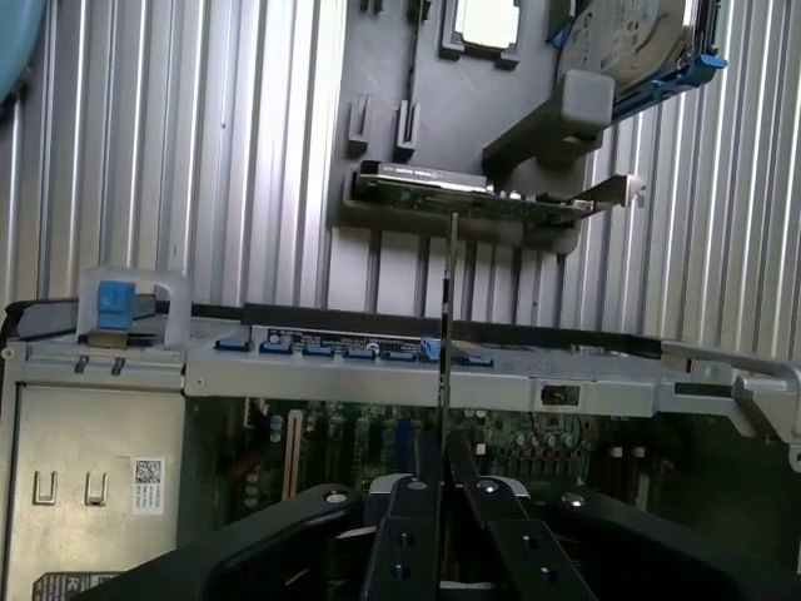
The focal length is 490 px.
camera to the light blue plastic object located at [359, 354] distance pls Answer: It's 24.4 centimetres away.
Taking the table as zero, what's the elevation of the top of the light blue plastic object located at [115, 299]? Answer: Its top is 16.1 centimetres up.
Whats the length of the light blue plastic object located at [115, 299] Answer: Around 2.1 centimetres long.
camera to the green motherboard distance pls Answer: The camera is 36.4 centimetres from the green motherboard.
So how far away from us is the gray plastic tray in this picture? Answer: Its depth is about 39.2 centimetres.
